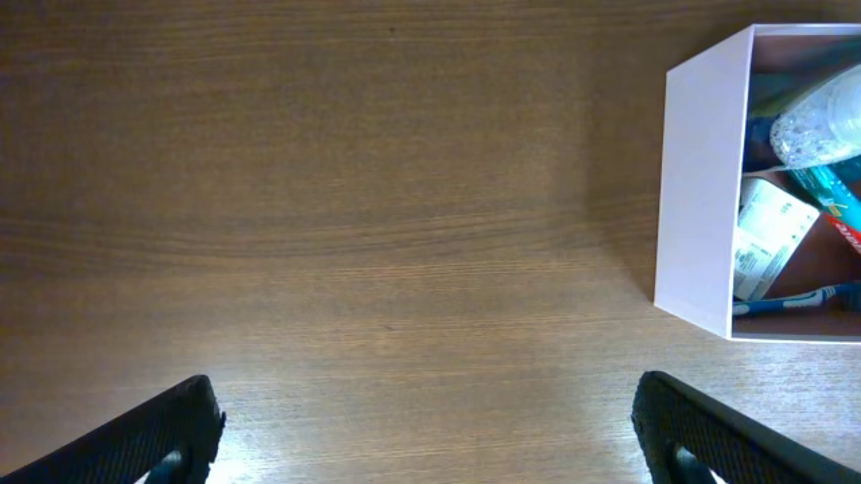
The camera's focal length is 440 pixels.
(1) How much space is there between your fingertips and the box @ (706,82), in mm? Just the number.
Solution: 306
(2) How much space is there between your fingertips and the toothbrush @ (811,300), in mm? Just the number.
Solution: 381
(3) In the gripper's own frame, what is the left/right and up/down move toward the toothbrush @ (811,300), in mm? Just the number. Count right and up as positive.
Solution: 295, -115
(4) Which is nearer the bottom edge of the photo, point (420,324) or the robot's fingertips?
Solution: the robot's fingertips
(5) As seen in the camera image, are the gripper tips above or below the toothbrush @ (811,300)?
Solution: below
